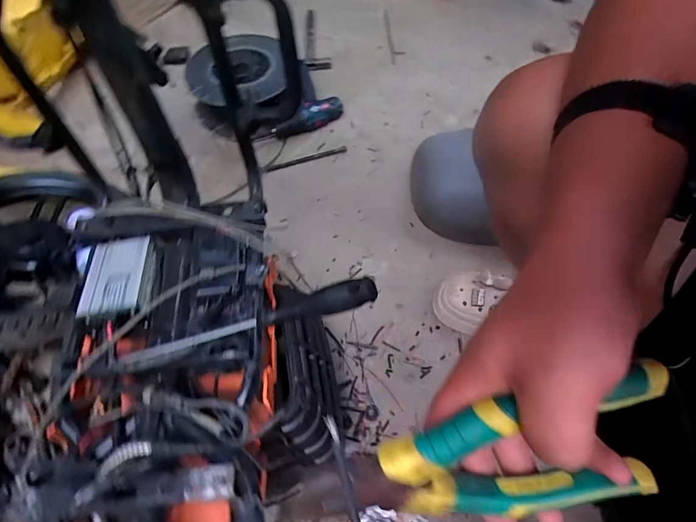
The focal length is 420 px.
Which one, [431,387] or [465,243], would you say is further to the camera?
[465,243]

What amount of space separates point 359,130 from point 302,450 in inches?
32.35

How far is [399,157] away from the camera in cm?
103.0

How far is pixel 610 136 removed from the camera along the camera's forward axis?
0.215m

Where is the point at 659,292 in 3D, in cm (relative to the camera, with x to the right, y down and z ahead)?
(25.7, 2.6, 34.4)

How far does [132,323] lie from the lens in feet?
1.443

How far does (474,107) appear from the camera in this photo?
1169 mm

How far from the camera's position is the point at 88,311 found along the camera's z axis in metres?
0.457

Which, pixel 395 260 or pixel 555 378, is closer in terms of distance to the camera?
pixel 555 378

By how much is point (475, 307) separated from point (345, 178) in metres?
0.451

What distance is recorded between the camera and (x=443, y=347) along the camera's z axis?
74.4cm

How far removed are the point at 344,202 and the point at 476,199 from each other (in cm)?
29.1

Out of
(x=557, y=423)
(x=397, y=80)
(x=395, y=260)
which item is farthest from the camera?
(x=397, y=80)

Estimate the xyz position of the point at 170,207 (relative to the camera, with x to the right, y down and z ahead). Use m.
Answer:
(-0.214, -0.065, 0.501)

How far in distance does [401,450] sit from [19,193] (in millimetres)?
984

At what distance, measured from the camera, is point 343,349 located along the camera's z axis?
746 mm

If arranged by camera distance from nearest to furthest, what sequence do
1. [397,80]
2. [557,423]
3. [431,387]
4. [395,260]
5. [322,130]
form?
[557,423], [431,387], [395,260], [322,130], [397,80]

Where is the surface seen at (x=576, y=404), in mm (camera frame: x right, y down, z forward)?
(95, 59, 172)

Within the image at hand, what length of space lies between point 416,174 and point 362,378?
1.447 feet

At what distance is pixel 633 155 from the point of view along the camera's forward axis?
0.685 ft

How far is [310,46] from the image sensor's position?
1.419 metres

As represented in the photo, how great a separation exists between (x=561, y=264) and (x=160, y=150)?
18.07 inches

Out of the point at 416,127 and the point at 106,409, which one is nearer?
the point at 106,409
